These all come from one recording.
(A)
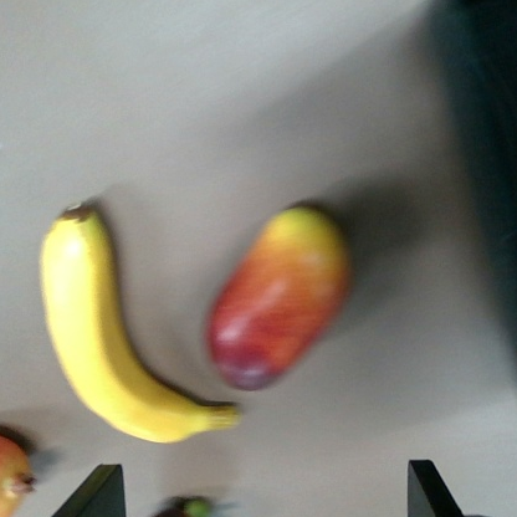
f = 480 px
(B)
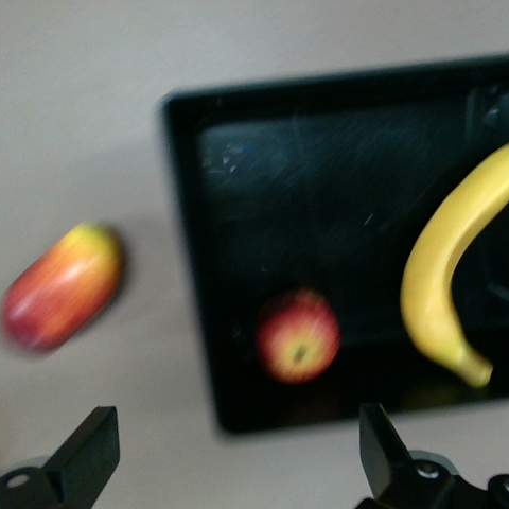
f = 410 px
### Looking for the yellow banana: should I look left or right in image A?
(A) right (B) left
B

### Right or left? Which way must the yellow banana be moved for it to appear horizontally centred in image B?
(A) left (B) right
A

